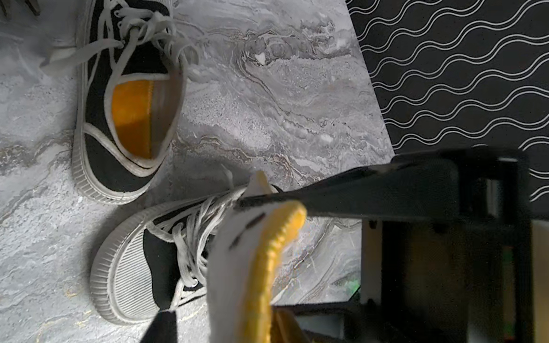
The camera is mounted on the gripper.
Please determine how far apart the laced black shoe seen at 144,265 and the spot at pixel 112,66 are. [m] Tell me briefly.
About 0.171 m, straight-line.
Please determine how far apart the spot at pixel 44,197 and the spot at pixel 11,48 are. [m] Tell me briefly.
About 0.132 m, straight-line.
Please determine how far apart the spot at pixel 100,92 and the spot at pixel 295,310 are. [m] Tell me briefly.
About 0.214 m, straight-line.
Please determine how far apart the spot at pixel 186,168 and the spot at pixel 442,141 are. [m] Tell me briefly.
About 0.535 m, straight-line.
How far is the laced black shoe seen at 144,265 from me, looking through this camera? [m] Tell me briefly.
0.285 m from the camera.
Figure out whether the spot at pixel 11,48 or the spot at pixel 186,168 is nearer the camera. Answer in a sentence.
The spot at pixel 11,48 is closer to the camera.
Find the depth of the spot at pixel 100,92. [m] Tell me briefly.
Looks like 0.241 m.
